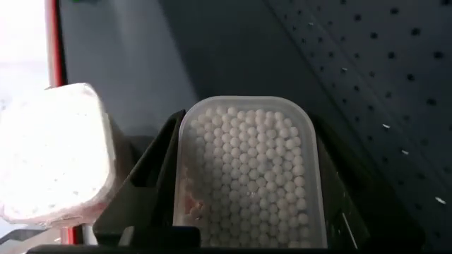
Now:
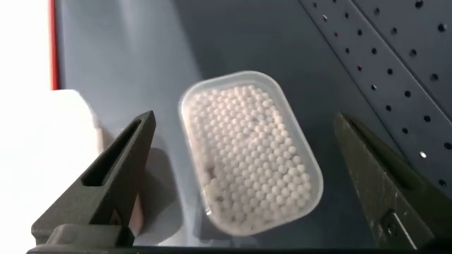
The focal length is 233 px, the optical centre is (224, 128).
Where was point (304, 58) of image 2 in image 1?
[281, 61]
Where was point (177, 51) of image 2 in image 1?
[170, 55]
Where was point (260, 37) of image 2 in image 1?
[243, 43]
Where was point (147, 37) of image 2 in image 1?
[144, 43]
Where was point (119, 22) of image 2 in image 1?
[117, 30]
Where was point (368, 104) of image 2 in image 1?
[334, 99]
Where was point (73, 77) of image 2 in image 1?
[78, 77]
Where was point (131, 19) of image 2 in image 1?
[129, 27]
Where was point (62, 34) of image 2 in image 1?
[67, 40]
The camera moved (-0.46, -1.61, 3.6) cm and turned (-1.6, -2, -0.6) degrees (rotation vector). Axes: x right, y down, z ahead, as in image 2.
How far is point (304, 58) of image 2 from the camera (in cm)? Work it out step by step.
In image 1: (281, 61)
Lens distortion: small
Corrected for the turn = (281, 61) rotated by (1.6, 2, 0.6) degrees = (291, 54)
Shift in x = 291 - 304 = -13 px
Pixels from centre = 291 - 224 = 67 px
Depth = (focal length × move right - pixels from centre × move ahead) / shift = (233 × (-0.46) - 67 × 3.6) / (-13) = (-107.18 - 241.2) / (-13) = -348.38 / (-13) = 26.8 cm
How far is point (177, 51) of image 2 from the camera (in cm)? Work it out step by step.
In image 1: (170, 55)
Lens distortion: small
Corrected for the turn = (170, 55) rotated by (1.6, 2, 0.6) degrees = (179, 48)
Shift in y = 48 - 51 = -3 px, too small to triangulate
Depth by eye ≈ 26.8 cm
